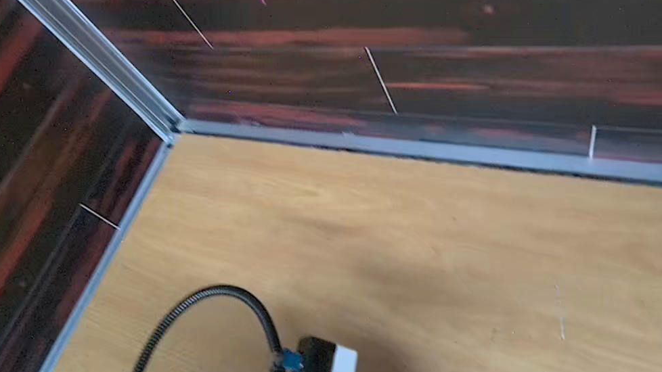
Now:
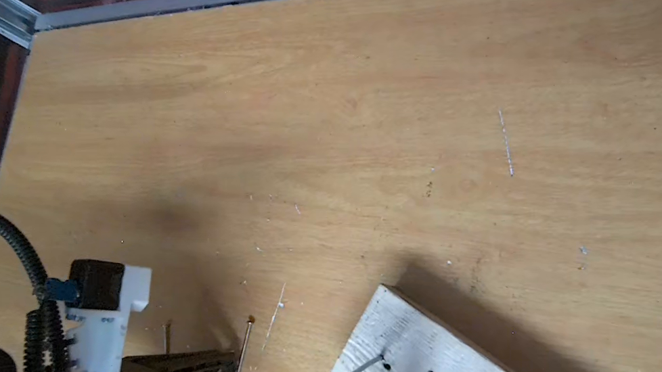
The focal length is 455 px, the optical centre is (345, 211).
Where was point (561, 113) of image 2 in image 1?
[607, 299]
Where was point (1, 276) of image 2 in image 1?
[106, 323]
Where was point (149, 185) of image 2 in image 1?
[253, 277]
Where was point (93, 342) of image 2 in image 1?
moved
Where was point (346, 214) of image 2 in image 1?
[420, 339]
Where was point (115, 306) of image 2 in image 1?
moved
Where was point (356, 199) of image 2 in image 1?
[430, 330]
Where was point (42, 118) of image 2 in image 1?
[171, 201]
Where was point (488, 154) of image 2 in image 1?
[545, 318]
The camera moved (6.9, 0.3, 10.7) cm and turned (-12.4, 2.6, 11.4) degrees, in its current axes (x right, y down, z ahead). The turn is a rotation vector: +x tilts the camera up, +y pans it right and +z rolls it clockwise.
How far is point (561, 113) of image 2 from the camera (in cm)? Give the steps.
Match in image 1: (607, 299)
Lens distortion: small, but non-square pixels can throw off triangulation
Estimated depth ≈ 34.1 cm
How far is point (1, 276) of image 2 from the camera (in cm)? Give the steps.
Match in image 1: (106, 323)
Lens distortion: small, but non-square pixels can throw off triangulation
Estimated depth ≈ 55.0 cm
